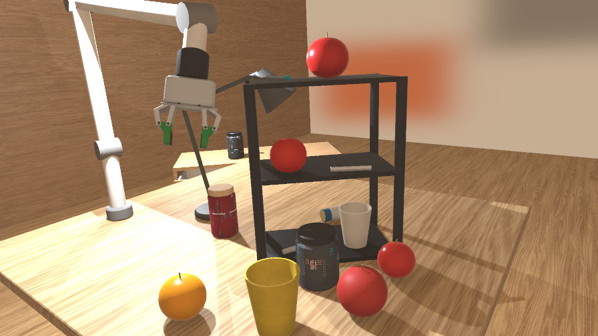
[request] If you measured from the camera, how much farther would the battery at (x=330, y=214) be than the cup at (x=273, y=299)?
[reply] about 438mm
[request] If you measured from the camera, how much farther would point (x=173, y=185) be than the jar at (x=223, y=211)?
[reply] about 456mm
[request] If you measured from the camera, how much farther would point (x=192, y=228) be than point (x=145, y=330)?
[reply] about 381mm
[request] If you measured from the camera, how much farther would point (x=318, y=148) be than point (x=383, y=206)?
[reply] about 884mm
[request] Less than 510mm between the lens and point (x=219, y=225)?
[reply] no
[request] Guess how far point (x=263, y=282) is from the lens.
[reply] about 629mm
[request] I want to know how far the jar at (x=223, y=211) is from the battery at (x=330, y=214).
[reply] about 272mm
